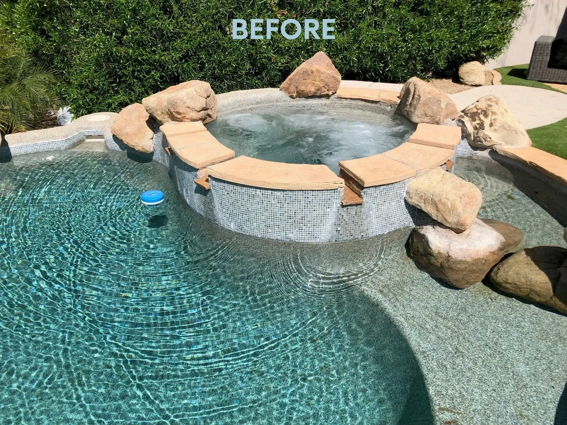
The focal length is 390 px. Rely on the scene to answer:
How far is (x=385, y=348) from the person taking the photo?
3.52 m

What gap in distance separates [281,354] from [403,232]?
2376 millimetres

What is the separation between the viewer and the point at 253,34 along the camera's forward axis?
914 centimetres

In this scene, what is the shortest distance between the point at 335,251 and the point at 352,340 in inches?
52.3

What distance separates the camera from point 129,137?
6938 mm

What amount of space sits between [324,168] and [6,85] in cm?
694

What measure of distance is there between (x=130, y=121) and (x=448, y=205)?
5.56 meters

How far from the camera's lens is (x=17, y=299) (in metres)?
3.99

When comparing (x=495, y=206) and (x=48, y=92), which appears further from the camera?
(x=48, y=92)

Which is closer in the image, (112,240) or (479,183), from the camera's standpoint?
(112,240)

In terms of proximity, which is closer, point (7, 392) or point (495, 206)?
point (7, 392)

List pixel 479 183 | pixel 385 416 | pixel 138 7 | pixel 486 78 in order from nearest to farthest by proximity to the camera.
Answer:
pixel 385 416
pixel 479 183
pixel 138 7
pixel 486 78

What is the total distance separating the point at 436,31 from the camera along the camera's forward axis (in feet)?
31.7

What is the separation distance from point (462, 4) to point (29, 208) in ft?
33.9

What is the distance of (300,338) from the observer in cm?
362

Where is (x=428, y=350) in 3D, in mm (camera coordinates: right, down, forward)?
(1289, 1224, 3461)

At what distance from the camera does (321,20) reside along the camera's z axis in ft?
31.2

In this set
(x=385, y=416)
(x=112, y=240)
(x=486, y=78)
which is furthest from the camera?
(x=486, y=78)

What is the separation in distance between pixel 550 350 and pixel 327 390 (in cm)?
203

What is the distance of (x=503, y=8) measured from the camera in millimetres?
10023

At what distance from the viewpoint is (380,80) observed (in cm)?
1042

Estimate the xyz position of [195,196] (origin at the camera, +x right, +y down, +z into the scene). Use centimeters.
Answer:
(-120, -23, 534)

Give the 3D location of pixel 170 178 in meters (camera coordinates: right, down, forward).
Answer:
(-1.91, -0.58, 6.54)
